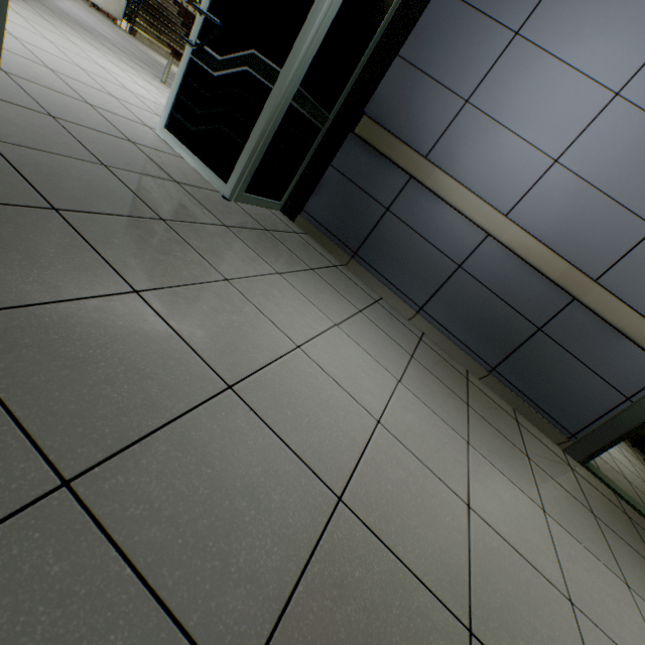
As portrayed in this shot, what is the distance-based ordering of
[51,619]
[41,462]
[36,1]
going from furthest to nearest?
[36,1]
[41,462]
[51,619]

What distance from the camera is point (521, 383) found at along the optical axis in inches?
109

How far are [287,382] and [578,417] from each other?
270 cm

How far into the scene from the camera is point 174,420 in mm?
880

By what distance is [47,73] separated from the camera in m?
2.40

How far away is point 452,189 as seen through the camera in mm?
2637

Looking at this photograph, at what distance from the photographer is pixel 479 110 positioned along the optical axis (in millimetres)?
2506

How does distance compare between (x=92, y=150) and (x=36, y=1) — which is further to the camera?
(x=36, y=1)

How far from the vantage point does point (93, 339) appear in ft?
3.03

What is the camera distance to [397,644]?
2.55 feet

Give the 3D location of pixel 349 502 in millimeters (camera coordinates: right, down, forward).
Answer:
(84, 565, 1014)

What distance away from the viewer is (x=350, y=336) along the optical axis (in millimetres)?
1980

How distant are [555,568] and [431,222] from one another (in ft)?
7.85

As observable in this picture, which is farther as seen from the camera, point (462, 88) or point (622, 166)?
point (462, 88)

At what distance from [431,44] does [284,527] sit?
335 centimetres

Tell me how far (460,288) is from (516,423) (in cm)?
118

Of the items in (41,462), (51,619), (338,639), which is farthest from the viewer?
(338,639)

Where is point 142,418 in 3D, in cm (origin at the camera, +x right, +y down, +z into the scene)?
(-46, 25, 83)

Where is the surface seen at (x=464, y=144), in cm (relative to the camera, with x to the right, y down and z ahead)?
(114, -143, 259)

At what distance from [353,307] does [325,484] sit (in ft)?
5.02

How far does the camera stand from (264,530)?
0.80 metres

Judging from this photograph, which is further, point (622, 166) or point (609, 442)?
point (609, 442)

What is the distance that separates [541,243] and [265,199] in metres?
2.34
